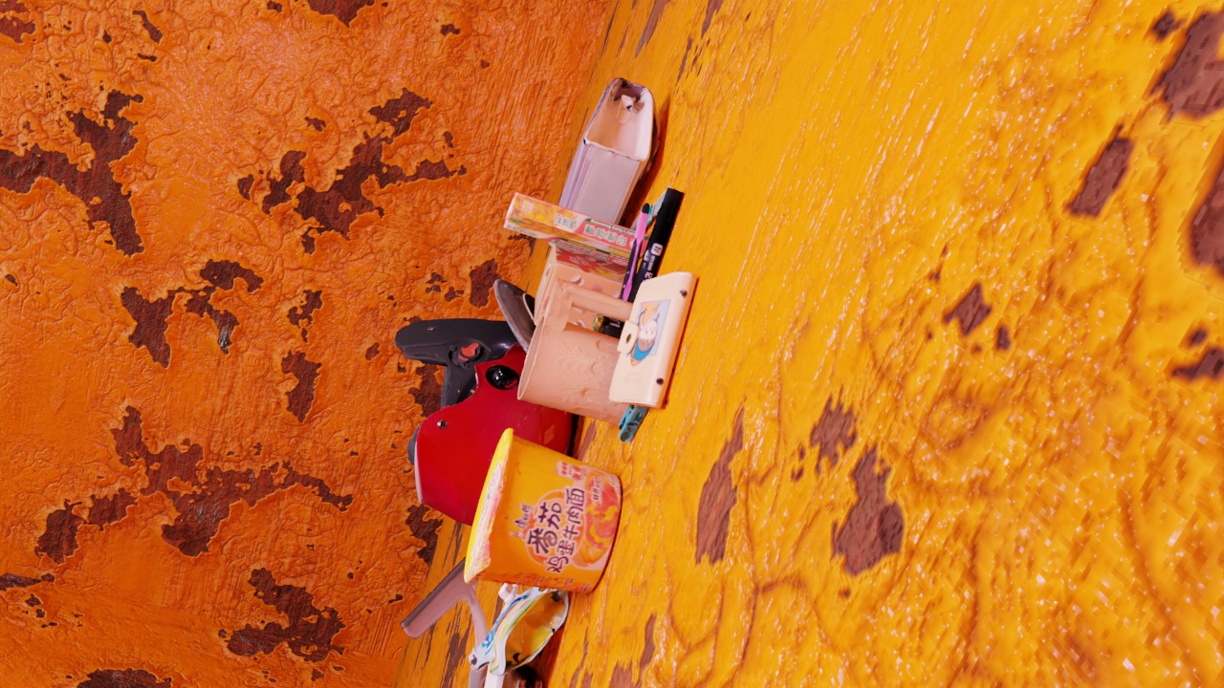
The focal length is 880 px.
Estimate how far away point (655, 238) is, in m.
0.87
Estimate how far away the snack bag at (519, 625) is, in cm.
90.0
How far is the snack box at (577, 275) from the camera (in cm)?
101.6
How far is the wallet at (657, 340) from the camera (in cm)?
74.8
